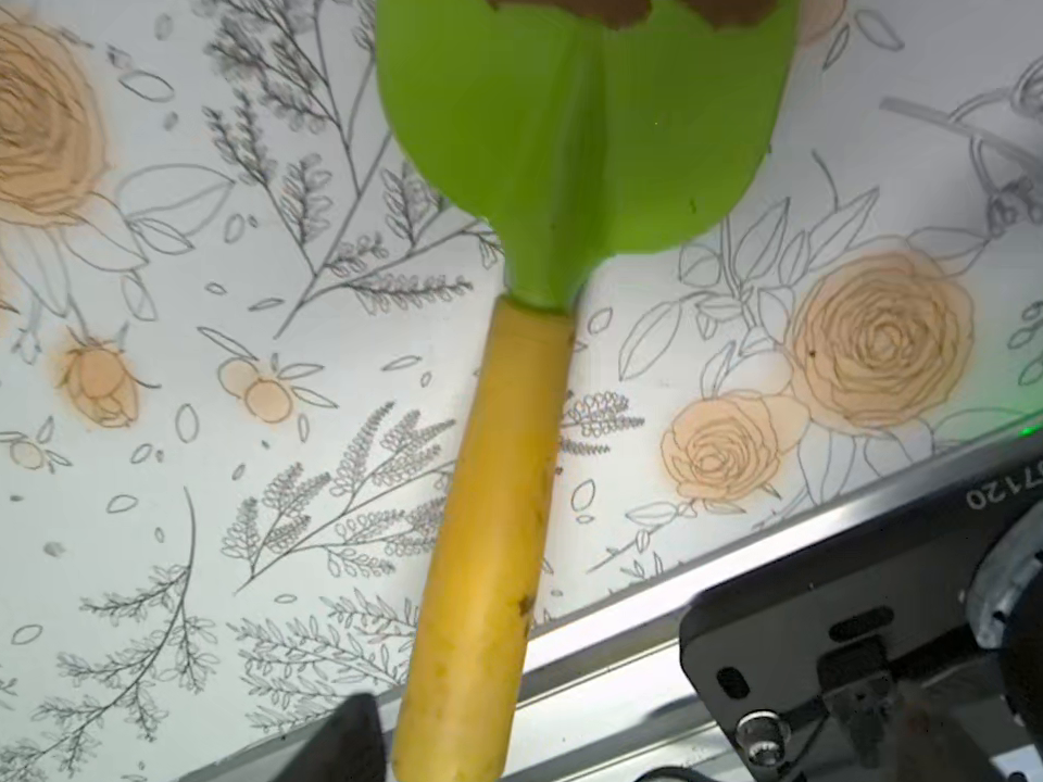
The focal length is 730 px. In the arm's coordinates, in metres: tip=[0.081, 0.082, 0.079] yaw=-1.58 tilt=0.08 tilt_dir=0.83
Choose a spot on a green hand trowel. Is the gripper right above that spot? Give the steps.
Green hand trowel: pixel (578, 130)
Where the gripper would land: (652, 422)
Offset right in the image ≈ -0.015 m
Offset up in the image ≈ 0.060 m
Image right, in the arm's axes = (cos(yaw), sin(yaw)) = (cos(-1.58), sin(-1.58)) = (-0.009, -1.000)
Image up, in the arm's axes = (-sin(yaw), cos(yaw)) = (1.000, -0.009)
Move = offset right × image right + offset up × image up = -0.015 × (-0.009, -1.000) + 0.060 × (1.000, -0.009) = (0.060, 0.014) m
Target = tip + move = (0.081, 0.082) + (0.060, 0.014) = (0.141, 0.096) m
Distance to move = √(0.060² + 0.014²) = 0.062 m
Lined up (within 0.02 m)? 0.062 ≥ 0.02, so no
